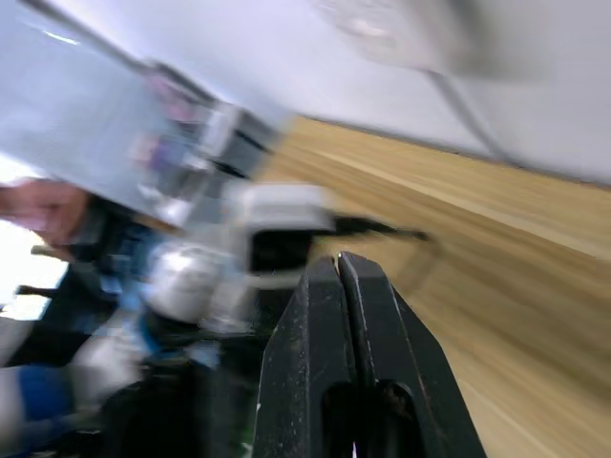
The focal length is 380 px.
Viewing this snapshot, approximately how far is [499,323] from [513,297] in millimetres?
25

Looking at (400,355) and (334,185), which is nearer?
(400,355)

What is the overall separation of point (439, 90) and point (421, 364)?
331 mm

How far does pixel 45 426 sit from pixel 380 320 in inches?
13.60

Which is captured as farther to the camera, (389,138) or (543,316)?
(389,138)

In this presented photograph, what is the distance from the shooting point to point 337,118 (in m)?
0.599

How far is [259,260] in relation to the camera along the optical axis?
0.193 m

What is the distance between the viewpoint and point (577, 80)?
24.0 centimetres

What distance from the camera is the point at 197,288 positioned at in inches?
11.22

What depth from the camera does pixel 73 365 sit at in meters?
0.330

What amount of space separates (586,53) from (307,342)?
0.257 m

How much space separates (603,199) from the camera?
0.294 metres

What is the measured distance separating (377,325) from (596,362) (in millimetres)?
280

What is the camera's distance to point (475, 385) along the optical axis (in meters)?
0.303

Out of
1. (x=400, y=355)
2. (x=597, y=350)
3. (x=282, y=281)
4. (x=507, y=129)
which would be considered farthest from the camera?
(x=507, y=129)

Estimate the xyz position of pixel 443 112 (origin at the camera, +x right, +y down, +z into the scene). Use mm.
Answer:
(140, -119, 377)

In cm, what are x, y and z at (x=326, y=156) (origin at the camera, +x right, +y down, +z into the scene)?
(3.0, -11.0, 56.8)

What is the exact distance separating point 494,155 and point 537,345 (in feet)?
0.667

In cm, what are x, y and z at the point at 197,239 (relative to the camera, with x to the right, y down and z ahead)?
(-8.8, 0.9, 30.0)

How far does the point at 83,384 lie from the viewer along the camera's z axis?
0.320 metres

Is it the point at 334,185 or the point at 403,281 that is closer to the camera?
the point at 403,281

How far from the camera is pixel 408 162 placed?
1.474 feet

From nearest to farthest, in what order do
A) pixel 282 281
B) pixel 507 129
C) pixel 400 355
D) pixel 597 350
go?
1. pixel 400 355
2. pixel 282 281
3. pixel 597 350
4. pixel 507 129
